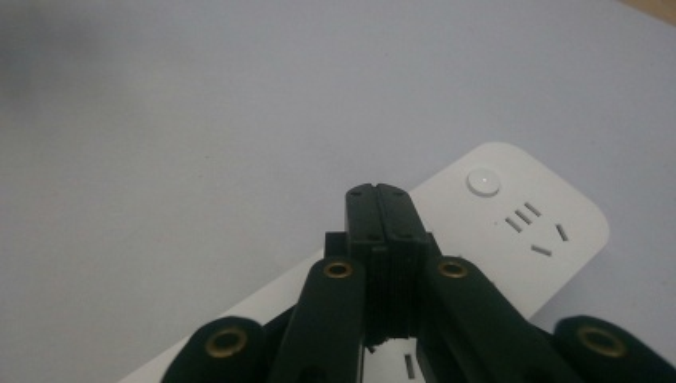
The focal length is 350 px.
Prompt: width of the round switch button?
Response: ~1.4 cm

